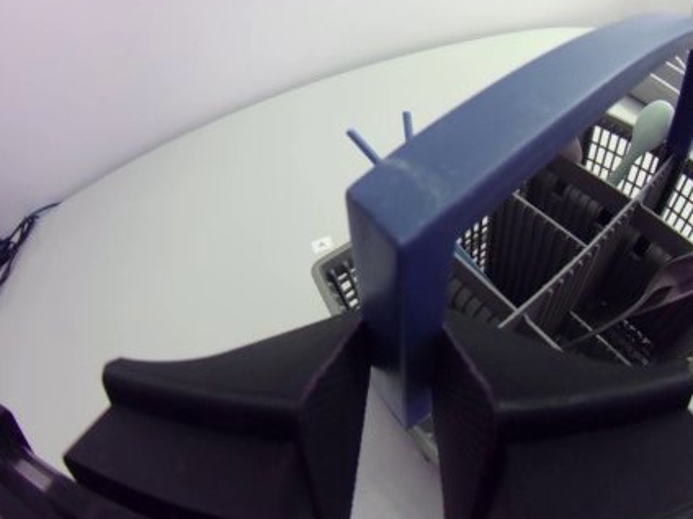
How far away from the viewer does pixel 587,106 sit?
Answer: I'd estimate 0.055 m.
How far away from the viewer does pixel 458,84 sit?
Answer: I'd estimate 0.483 m.
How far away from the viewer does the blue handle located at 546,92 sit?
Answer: I'd estimate 0.057 m.
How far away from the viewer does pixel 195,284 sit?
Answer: I'd estimate 0.349 m.
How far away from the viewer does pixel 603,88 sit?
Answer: I'd estimate 0.055 m.
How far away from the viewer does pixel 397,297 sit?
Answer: I'd estimate 0.065 m.
